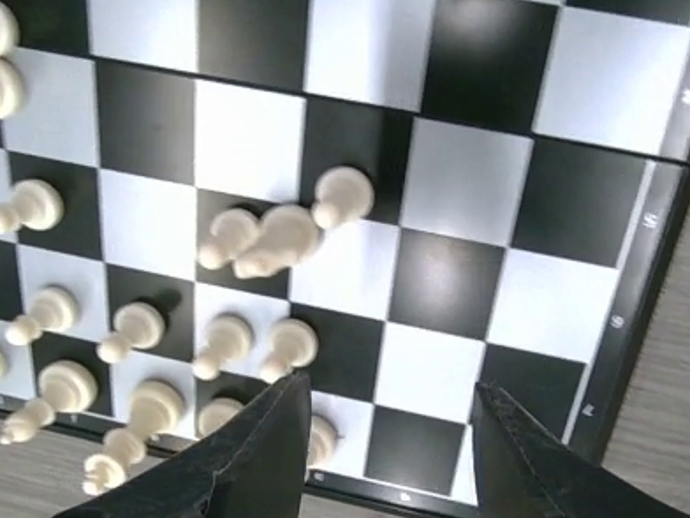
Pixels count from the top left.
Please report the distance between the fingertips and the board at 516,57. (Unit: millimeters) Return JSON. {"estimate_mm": 94}
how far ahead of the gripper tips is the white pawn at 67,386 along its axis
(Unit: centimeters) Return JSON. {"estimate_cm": 5.2}
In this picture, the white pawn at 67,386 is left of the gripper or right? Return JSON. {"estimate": "left"}
